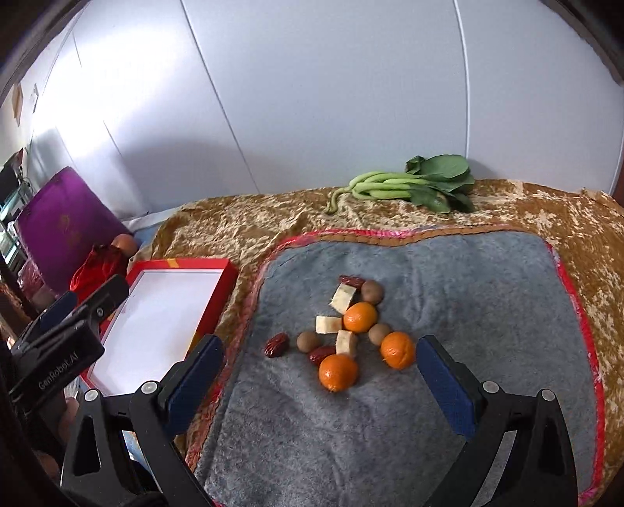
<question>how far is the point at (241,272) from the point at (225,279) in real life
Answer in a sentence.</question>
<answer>My estimate is 27 mm.</answer>
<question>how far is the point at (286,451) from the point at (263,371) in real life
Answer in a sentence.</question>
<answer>My estimate is 90 mm.</answer>
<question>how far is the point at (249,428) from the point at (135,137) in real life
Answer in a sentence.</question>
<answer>My estimate is 629 mm.</answer>
